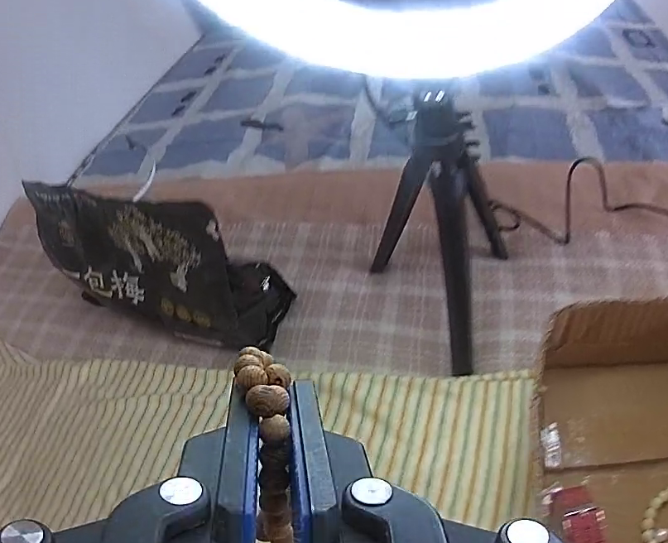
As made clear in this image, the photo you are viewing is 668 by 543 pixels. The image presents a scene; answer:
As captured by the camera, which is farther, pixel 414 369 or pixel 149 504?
pixel 414 369

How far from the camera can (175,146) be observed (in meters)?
0.701

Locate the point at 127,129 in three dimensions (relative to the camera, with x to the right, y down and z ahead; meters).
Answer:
(-0.351, -0.245, 0.799)

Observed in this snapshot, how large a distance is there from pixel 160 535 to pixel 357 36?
232 millimetres

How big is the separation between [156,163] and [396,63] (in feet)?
1.700

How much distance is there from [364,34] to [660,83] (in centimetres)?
64.8

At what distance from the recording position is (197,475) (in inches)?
3.27

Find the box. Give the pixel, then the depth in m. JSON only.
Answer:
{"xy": [640, 427], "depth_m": 0.291}

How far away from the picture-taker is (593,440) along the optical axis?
294mm

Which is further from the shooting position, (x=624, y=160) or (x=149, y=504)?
(x=624, y=160)

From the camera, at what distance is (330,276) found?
45.4 cm

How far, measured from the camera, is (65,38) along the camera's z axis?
68.5cm

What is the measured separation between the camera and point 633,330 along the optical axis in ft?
1.012

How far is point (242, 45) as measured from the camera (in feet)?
3.166

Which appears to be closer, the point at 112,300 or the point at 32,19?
the point at 112,300

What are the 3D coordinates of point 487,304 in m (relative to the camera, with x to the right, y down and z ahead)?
(0.125, 0.027, 0.402)

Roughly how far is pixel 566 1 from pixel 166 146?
2.038 feet

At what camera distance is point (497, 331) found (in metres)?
0.382

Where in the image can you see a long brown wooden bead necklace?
(266, 386)
